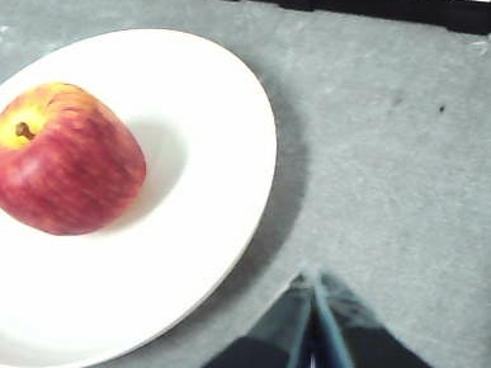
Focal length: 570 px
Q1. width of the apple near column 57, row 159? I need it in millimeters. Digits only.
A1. 74

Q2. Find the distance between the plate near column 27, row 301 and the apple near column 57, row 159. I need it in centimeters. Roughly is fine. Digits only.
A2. 8

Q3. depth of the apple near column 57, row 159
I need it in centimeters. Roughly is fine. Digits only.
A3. 26

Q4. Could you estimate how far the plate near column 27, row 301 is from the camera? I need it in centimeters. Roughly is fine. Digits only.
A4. 29

